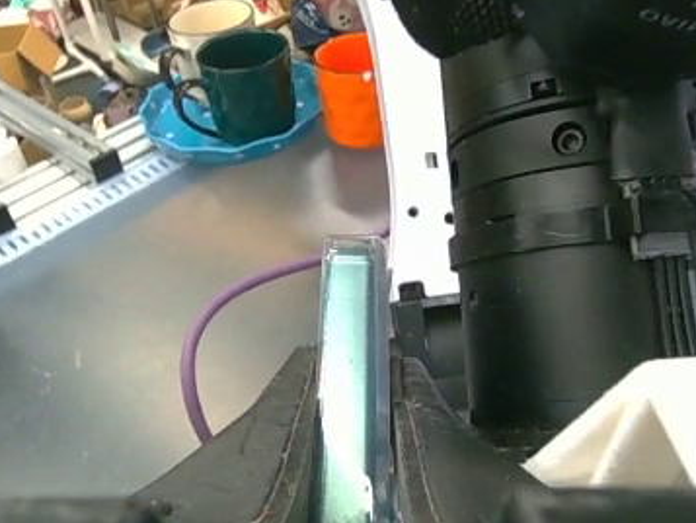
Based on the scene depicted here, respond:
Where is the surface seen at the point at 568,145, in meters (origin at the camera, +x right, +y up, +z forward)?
(0.039, 0.021, 0.135)

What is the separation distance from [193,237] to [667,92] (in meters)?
0.58

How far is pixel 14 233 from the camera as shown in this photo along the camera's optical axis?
0.70 meters

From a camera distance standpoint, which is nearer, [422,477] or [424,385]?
[422,477]

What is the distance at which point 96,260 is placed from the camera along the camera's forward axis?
26.11 inches

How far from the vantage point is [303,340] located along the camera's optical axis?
22.43 inches

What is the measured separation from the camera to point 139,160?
2.532 feet

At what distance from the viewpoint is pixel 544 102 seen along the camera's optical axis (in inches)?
5.33

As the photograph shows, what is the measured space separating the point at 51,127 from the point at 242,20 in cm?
23.1

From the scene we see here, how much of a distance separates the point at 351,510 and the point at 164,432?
0.44 meters

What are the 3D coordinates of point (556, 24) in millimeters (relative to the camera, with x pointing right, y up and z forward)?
(32, 37, 118)

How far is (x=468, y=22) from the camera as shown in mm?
137

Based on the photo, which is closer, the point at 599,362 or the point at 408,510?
the point at 408,510

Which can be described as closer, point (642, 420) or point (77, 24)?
point (642, 420)

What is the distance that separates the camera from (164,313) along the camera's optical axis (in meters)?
0.61

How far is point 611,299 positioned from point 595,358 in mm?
10

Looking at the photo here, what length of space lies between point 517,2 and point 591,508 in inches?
4.17

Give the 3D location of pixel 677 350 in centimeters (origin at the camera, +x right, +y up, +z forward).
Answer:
(5.6, -1.5, 12.8)

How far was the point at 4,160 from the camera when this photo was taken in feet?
2.59

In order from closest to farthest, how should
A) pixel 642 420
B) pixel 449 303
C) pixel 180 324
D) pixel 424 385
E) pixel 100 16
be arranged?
pixel 642 420, pixel 424 385, pixel 449 303, pixel 180 324, pixel 100 16

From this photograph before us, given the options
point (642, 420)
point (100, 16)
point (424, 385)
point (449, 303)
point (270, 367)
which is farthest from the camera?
point (100, 16)

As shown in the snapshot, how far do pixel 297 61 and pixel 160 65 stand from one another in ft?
0.51

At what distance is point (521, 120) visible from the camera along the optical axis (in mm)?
138
